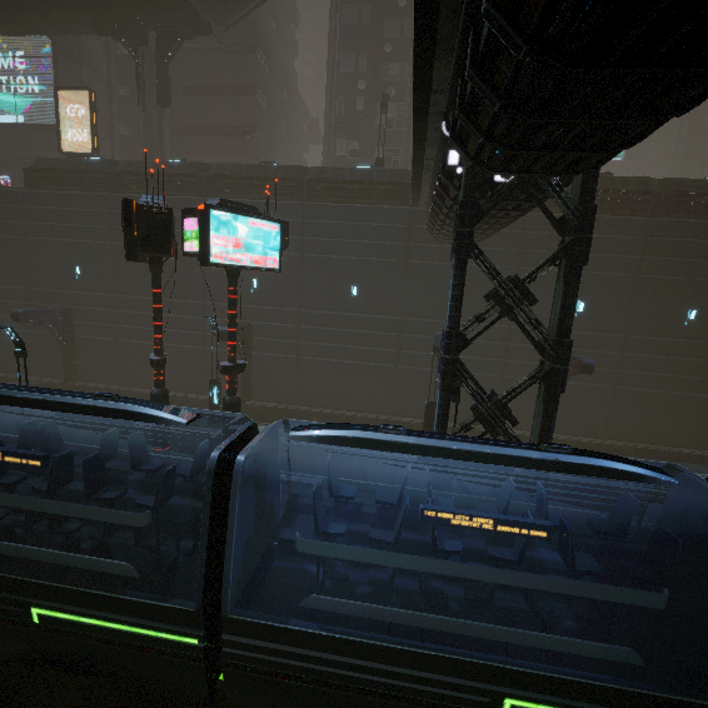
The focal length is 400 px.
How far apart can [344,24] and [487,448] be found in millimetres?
34912

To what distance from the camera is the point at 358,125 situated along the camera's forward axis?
30.9 metres

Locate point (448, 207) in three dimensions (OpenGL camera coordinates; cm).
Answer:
(311, 483, -1334)

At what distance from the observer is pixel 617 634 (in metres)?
7.62

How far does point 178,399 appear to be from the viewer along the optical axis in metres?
24.3

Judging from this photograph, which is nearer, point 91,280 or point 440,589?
point 440,589

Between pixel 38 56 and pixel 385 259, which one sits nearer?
pixel 385 259

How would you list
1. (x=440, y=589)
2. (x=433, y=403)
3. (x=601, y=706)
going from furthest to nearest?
(x=433, y=403)
(x=440, y=589)
(x=601, y=706)

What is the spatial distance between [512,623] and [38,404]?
945 cm

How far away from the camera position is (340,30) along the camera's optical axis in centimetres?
3002

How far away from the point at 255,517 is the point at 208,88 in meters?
38.2

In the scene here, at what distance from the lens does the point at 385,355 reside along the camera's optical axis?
2343 centimetres

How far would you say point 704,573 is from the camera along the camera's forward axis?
21.5 feet

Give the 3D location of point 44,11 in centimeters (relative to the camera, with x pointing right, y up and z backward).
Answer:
(-1968, 2171, -2595)

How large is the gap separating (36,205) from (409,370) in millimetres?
25263

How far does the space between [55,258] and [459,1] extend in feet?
92.2

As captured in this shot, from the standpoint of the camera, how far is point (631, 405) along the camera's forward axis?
2220 cm

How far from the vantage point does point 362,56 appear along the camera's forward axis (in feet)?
99.2

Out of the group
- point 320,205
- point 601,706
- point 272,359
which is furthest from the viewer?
point 272,359

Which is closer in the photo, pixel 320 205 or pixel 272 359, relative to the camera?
pixel 320 205

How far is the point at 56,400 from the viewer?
762cm

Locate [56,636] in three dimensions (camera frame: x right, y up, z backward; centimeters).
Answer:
(-546, -519, -720)

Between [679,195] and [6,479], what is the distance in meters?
28.6
